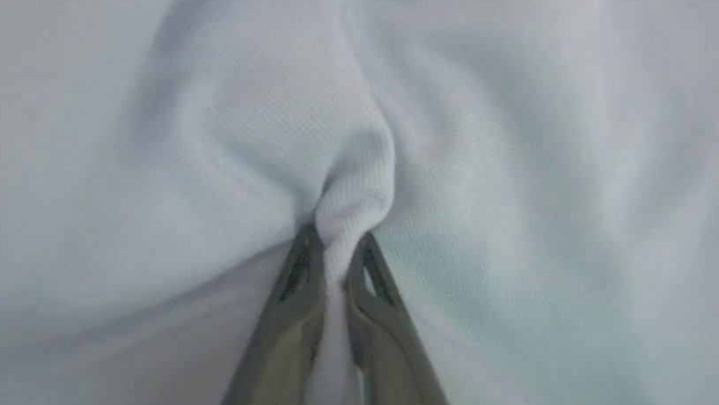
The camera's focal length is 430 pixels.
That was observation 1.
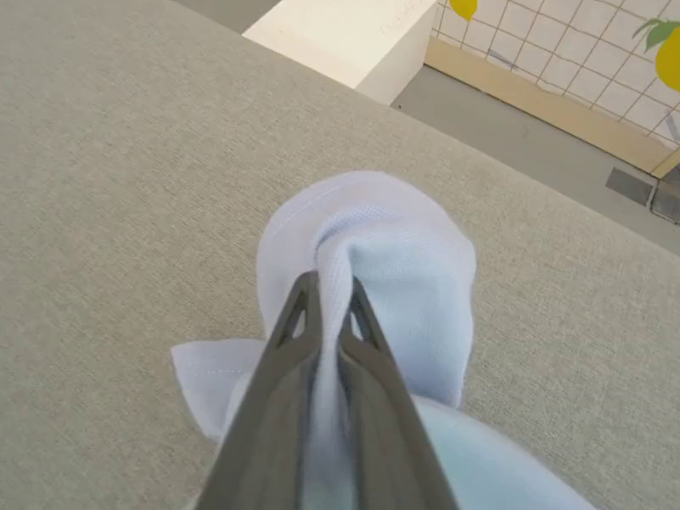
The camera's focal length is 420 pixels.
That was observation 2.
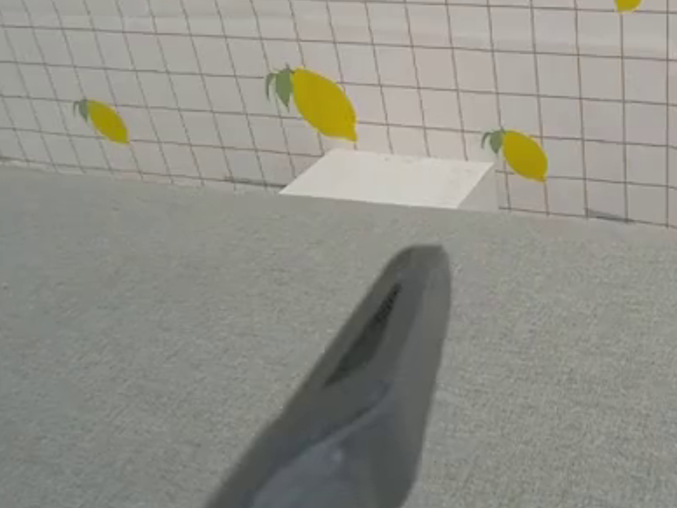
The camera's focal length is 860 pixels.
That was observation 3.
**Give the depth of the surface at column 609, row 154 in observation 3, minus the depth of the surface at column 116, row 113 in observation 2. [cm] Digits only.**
61.9

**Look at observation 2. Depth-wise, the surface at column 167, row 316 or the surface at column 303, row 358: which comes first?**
surface at column 303, row 358

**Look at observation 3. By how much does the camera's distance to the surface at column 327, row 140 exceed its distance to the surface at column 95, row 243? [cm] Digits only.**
62.2

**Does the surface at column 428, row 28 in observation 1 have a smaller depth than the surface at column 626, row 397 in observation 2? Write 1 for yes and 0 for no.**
1

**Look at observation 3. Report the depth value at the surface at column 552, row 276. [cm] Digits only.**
38.7

